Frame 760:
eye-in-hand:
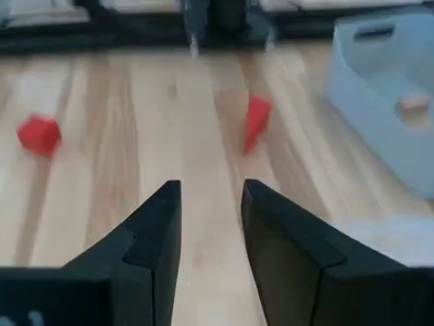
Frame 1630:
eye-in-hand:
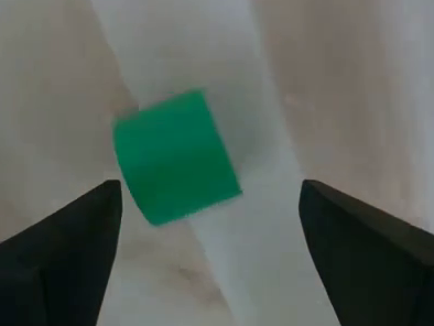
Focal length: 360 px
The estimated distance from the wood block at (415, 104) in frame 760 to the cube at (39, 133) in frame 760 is 40.7 centimeters.
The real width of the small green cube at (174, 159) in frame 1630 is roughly 2.9 centimeters.
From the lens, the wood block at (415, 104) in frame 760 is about 39.5 centimeters away.
